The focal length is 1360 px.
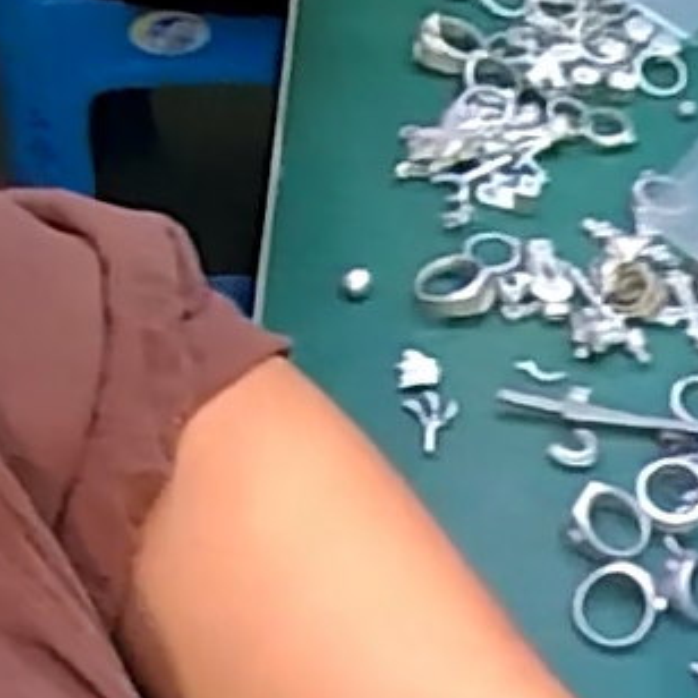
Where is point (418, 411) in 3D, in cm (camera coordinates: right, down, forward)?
(2.3, 2.0, 44.6)

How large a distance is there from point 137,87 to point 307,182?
0.584 meters

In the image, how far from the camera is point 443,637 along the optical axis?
332 millimetres

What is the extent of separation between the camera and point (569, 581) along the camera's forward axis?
40.5 centimetres

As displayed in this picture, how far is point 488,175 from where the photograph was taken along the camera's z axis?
1.656 feet

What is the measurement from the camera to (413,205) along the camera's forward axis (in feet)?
1.646

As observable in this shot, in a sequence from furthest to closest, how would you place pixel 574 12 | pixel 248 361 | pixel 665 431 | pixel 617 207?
1. pixel 574 12
2. pixel 617 207
3. pixel 665 431
4. pixel 248 361

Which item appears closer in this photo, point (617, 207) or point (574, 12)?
point (617, 207)

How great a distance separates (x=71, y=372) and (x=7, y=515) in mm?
43

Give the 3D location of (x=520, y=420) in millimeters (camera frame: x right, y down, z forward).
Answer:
(56, 23, 443)

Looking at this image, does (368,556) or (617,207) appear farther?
(617,207)

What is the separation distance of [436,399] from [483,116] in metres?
0.130

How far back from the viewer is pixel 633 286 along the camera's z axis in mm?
472

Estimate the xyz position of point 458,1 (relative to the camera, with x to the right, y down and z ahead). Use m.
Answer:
(0.046, -0.146, 0.568)

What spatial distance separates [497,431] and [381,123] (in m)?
0.150

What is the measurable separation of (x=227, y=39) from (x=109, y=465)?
704 millimetres

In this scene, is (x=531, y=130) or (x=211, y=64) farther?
(x=211, y=64)

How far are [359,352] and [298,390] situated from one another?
0.291 ft

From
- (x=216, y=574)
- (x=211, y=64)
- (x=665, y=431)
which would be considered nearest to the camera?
(x=216, y=574)

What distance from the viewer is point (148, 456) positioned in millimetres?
329

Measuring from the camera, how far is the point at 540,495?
16.76 inches

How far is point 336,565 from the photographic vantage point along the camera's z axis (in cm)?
34.2

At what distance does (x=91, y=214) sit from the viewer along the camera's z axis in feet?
1.163
